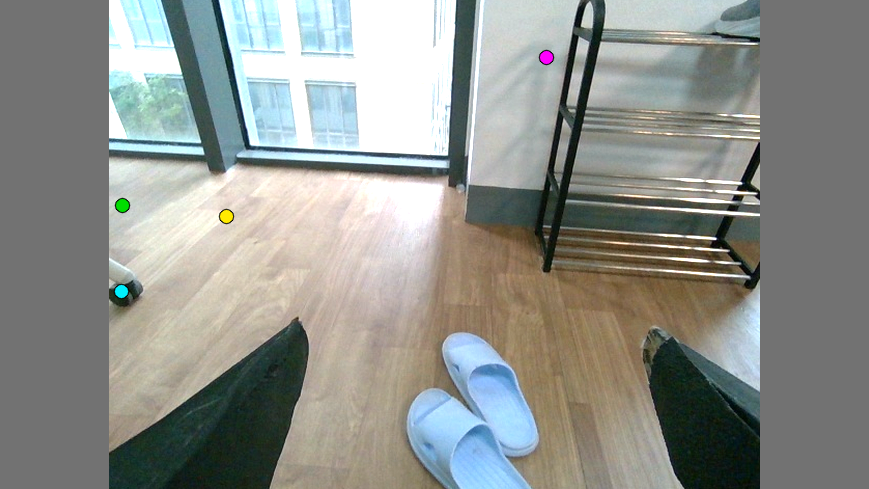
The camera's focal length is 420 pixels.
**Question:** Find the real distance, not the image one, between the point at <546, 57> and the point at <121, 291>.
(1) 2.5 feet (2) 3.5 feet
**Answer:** 2

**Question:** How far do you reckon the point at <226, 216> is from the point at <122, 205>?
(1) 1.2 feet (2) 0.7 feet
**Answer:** 1

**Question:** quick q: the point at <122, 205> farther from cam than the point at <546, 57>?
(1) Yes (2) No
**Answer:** 1

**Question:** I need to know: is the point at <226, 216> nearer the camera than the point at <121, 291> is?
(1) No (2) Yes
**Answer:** 1

